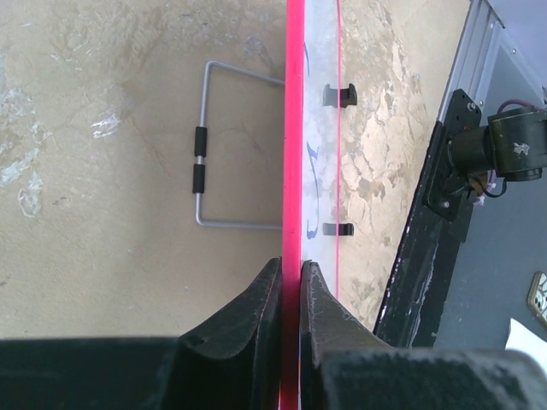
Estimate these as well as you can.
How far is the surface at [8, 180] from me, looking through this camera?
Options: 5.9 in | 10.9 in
10.9 in
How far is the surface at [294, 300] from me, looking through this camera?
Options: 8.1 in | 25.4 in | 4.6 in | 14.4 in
4.6 in
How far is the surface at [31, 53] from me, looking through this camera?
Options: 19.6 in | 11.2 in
11.2 in
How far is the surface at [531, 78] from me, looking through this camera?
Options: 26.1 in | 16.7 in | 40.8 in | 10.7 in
26.1 in
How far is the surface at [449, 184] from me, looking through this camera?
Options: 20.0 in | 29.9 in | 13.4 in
20.0 in
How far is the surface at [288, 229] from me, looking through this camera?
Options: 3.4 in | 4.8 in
4.8 in
